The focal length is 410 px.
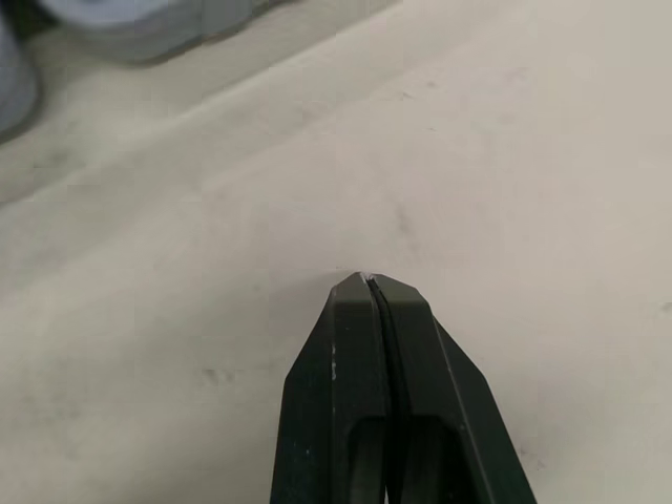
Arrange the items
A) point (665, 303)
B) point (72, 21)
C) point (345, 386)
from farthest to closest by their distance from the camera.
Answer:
1. point (665, 303)
2. point (72, 21)
3. point (345, 386)

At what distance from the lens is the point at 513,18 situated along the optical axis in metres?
0.117

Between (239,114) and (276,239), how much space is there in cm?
3.4

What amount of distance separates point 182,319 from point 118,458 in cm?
3.2

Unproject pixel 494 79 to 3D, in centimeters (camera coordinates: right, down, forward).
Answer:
(4.6, -5.0, 11.5)

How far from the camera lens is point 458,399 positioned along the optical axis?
61 mm

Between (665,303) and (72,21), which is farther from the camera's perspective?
(665,303)

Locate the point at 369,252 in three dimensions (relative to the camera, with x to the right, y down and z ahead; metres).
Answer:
(0.009, -0.001, 0.106)

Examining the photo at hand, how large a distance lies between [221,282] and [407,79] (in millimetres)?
74

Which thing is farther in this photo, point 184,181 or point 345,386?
point 184,181

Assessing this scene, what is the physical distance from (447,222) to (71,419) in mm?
101

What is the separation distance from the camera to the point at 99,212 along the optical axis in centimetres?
10.0

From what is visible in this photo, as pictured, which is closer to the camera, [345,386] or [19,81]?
[345,386]

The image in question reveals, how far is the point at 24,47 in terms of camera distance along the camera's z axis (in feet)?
0.335

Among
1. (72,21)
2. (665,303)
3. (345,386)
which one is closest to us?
(345,386)

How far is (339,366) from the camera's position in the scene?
0.063 metres

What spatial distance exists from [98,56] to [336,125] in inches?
2.41

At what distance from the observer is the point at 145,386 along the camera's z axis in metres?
0.094

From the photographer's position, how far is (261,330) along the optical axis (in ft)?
0.326

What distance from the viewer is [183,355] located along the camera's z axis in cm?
9.6

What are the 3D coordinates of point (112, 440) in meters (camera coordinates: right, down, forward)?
(-0.049, 0.041, 0.092)

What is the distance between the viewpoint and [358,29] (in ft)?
0.368

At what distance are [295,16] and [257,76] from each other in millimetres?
20
